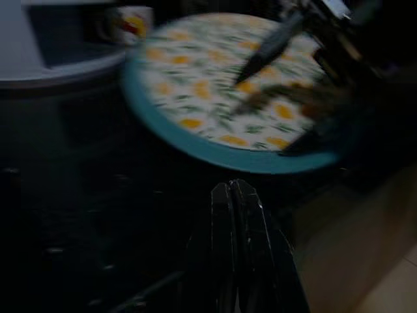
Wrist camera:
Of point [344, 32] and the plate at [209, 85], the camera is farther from the plate at [209, 85].
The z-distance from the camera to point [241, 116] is 8.2 inches.
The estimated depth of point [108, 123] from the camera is 9.5 inches.
